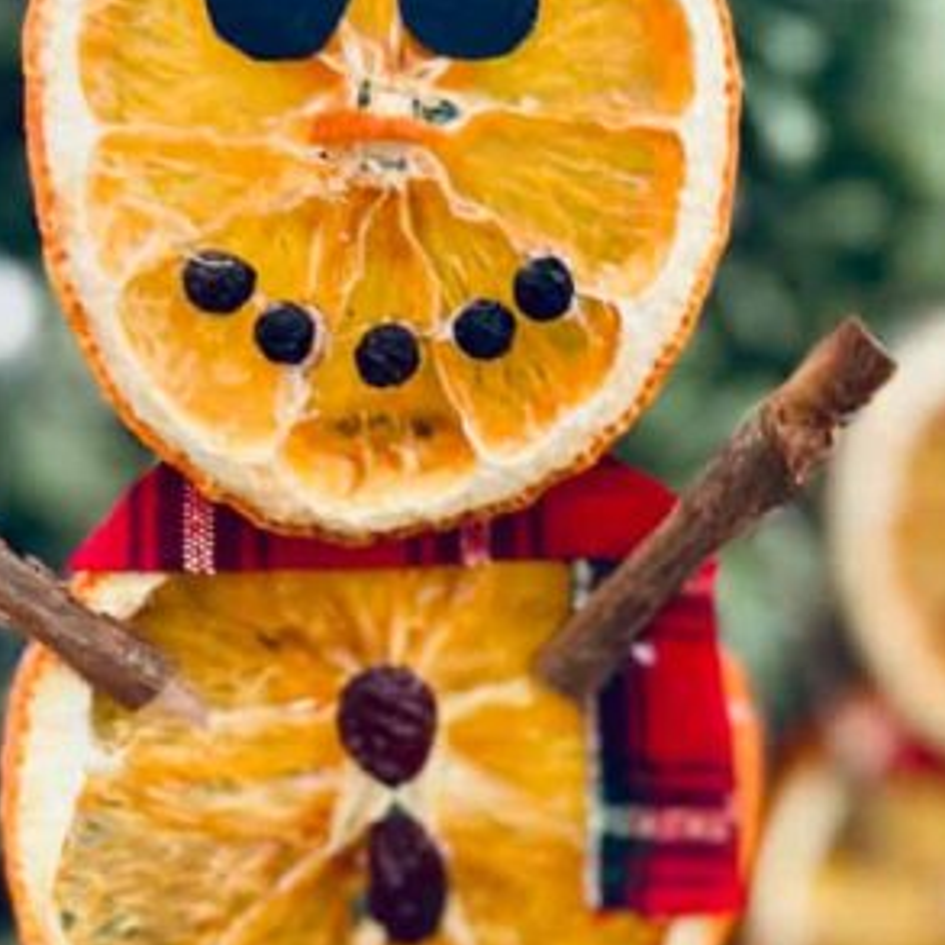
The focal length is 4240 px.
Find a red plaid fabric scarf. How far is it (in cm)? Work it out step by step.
Location: (633, 717)
Endpoints: (149, 472), (730, 775)
Span in the image = sqrt((730 - 149)^2 + (775 - 472)^2) = 655 px
True span ≈ 6.1 cm
Distance = focal length * true span / span in the image = 4240 * 6.1 / 655 = 39.5 cm
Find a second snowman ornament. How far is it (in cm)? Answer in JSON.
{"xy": [375, 340], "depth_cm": 37.6}
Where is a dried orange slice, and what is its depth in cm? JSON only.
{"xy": [337, 872], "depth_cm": 39.4}
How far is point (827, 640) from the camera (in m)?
0.530
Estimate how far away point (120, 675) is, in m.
0.376
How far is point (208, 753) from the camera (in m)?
0.386
